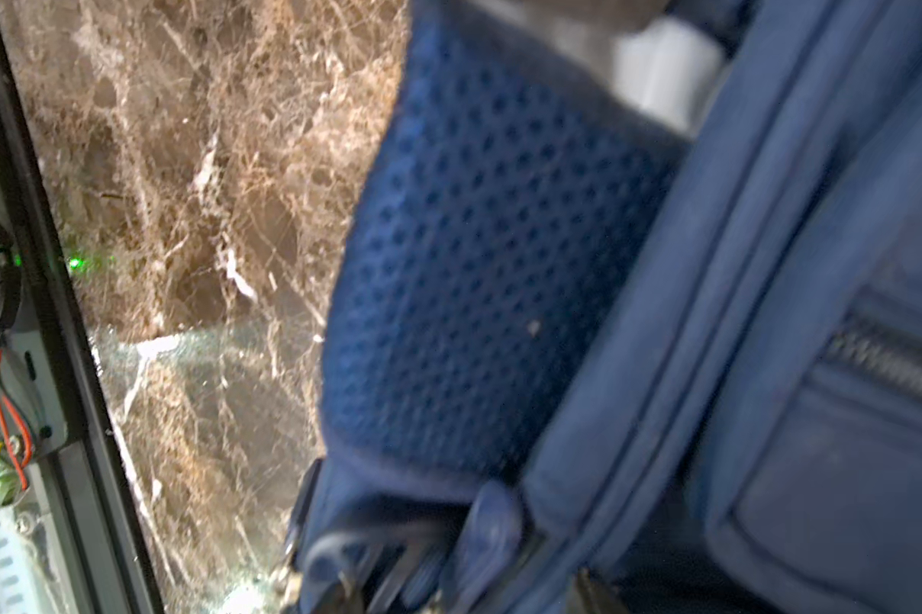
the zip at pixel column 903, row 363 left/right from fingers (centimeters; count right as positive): 6.6
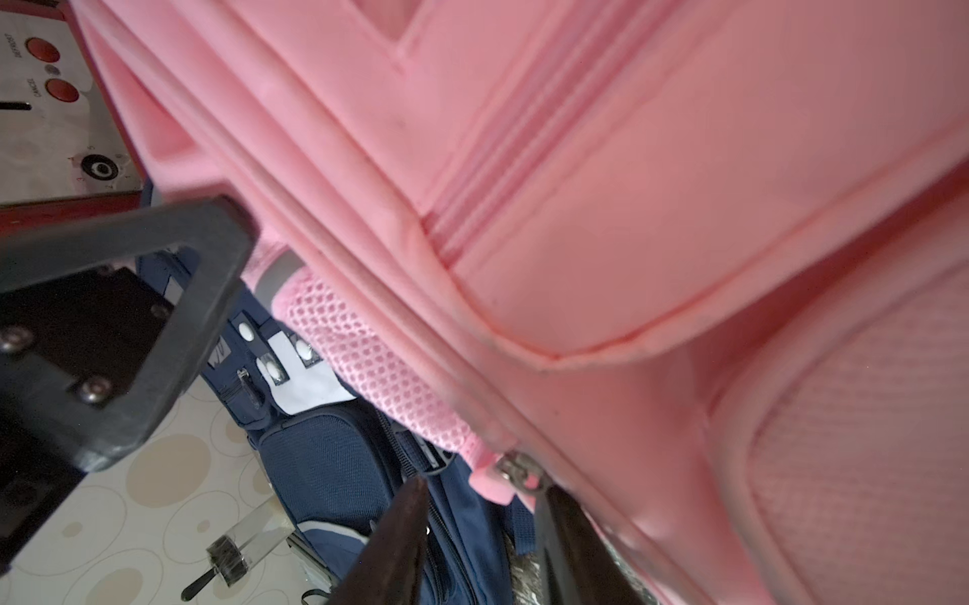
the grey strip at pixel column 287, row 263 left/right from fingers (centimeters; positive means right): -5.1
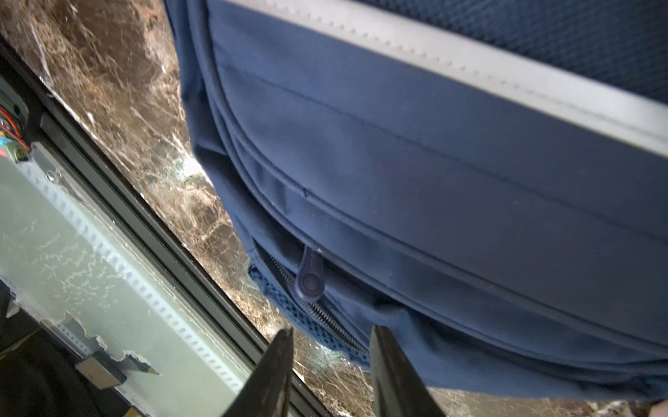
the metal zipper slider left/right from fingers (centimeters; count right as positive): -1.1
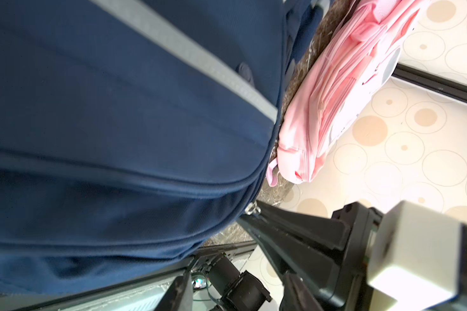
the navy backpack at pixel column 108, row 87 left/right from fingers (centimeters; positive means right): -4.0
